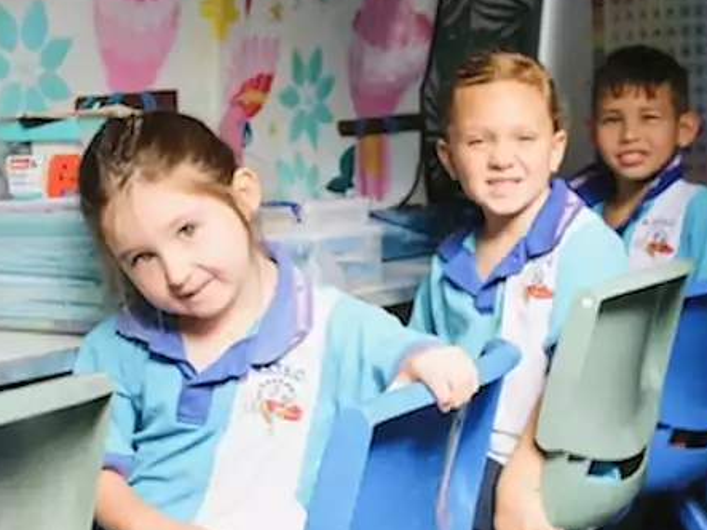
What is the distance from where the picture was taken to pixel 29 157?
1.94 m

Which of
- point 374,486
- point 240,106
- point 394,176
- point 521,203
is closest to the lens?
point 374,486

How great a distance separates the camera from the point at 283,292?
1.65 meters

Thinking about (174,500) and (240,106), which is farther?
(240,106)

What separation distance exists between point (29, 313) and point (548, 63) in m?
2.29

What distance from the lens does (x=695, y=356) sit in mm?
2110

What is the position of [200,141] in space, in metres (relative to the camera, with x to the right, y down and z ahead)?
(-0.17, -0.14, 1.65)

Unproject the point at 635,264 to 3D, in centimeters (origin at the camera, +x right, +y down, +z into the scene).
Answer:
(52, 0, 260)

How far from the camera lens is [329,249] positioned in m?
2.17

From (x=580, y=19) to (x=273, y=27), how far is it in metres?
1.27

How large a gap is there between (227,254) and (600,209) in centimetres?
133

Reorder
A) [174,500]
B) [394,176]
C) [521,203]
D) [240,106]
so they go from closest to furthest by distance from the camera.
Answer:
1. [174,500]
2. [521,203]
3. [240,106]
4. [394,176]

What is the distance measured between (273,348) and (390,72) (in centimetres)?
164

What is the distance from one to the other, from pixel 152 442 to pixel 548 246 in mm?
741

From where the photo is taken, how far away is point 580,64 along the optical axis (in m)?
3.77

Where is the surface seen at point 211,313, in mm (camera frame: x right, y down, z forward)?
(-162, 56, 1644)

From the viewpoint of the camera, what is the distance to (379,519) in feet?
4.05

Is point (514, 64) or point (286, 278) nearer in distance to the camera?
point (286, 278)

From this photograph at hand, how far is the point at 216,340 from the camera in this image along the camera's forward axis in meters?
1.66

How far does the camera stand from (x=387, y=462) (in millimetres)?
1219

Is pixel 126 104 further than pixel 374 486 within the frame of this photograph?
Yes

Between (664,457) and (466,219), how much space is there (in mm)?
519

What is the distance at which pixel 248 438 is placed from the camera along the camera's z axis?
1613 millimetres
